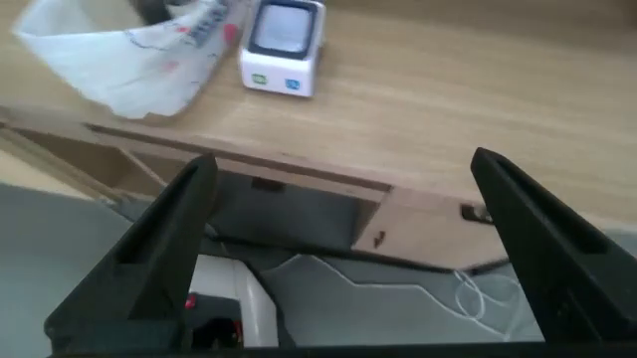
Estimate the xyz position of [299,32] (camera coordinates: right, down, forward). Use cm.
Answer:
(-2.1, -17.7, 39.4)

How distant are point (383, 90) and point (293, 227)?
67.0 cm

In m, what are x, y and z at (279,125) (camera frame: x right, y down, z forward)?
(-0.047, -0.065, 0.408)

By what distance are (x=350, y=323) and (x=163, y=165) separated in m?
0.68

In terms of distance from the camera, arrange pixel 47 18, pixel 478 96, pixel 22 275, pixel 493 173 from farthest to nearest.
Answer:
pixel 22 275
pixel 478 96
pixel 47 18
pixel 493 173

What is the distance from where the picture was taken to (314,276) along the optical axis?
39.45 inches

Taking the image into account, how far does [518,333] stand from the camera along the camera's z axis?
3.155 feet

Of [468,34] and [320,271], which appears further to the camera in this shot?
[320,271]

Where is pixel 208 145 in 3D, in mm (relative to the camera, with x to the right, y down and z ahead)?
(-138, -41, 414)

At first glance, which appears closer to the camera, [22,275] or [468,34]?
[468,34]

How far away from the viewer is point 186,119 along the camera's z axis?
15.99 inches

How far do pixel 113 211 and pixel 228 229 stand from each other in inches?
15.20

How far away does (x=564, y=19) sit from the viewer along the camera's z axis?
499 millimetres

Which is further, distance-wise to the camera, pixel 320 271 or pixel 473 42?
pixel 320 271

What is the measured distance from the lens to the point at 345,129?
0.41 m

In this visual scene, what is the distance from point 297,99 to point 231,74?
98 mm

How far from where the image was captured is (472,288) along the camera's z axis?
3.314 feet

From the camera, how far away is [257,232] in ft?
3.33

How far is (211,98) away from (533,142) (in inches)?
16.50

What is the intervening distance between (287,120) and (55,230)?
102.4 cm

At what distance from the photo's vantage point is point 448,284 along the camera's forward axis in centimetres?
101.3

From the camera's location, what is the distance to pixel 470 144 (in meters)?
0.41

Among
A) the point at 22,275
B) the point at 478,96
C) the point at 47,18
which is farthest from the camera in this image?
the point at 22,275
